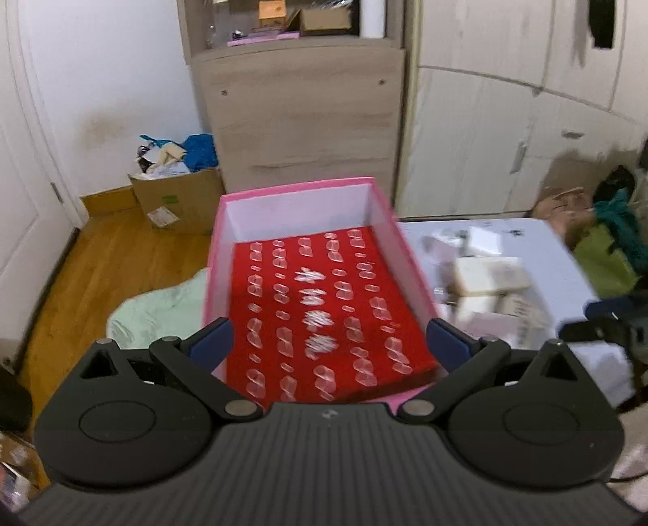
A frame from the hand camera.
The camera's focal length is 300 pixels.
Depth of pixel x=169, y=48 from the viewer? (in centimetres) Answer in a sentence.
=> Pixel x=169, y=48 sits 74.8 cm from the camera.
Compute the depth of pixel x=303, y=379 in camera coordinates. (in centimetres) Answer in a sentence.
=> From the viewpoint of this photo, pixel x=303, y=379 is 28.3 cm away.
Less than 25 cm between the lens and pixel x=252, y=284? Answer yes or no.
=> no
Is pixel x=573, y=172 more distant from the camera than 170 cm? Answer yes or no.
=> no
